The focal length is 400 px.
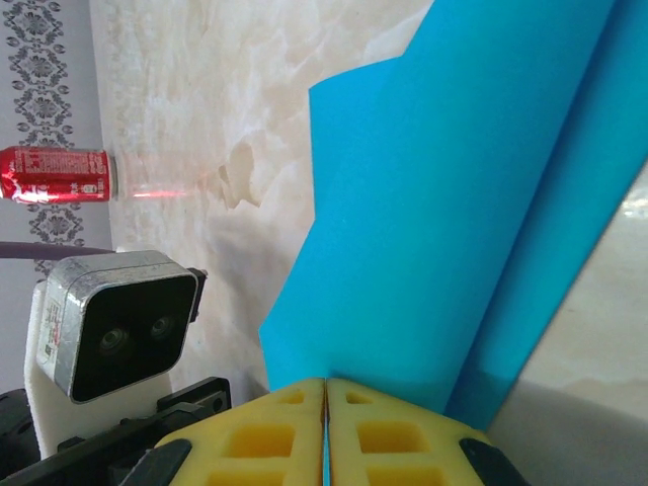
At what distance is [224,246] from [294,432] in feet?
0.453

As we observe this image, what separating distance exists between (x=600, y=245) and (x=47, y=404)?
0.164 m

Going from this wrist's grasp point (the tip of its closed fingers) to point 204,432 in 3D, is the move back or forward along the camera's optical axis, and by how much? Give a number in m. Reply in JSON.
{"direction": "back", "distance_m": 0.027}

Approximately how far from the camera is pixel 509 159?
6.9 cm

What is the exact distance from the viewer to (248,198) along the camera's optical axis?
0.165m

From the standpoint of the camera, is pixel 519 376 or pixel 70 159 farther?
pixel 70 159

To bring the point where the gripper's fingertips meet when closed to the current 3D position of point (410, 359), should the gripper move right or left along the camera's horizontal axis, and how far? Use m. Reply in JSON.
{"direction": "right", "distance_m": 0.018}

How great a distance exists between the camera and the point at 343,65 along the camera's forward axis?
4.13 inches

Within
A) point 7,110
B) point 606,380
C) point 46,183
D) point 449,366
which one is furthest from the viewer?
point 7,110

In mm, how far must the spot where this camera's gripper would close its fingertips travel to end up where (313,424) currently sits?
25

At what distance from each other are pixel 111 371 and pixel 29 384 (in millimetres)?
30

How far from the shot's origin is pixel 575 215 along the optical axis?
6.2 centimetres

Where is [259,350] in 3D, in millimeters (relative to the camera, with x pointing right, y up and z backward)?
(-28, -45, -171)

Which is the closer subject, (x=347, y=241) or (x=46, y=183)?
(x=347, y=241)

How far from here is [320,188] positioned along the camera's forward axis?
117 millimetres

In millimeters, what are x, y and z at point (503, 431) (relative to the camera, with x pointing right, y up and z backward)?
(35, -35, -76)

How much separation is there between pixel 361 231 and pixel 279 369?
0.172ft

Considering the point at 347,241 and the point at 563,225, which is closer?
the point at 563,225

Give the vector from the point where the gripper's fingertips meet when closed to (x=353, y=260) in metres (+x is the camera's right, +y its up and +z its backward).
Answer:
(0.006, 0.032, 0.000)

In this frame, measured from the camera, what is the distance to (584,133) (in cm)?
6.0

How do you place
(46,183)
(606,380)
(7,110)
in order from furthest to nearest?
1. (7,110)
2. (46,183)
3. (606,380)

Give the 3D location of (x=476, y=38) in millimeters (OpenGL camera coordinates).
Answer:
(27, 37, -70)

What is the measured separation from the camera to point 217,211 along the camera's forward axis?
198 millimetres

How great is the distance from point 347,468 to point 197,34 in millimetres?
207

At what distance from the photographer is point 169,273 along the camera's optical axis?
13.6cm

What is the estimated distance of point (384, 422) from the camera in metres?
0.071

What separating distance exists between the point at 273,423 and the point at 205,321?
0.580 feet
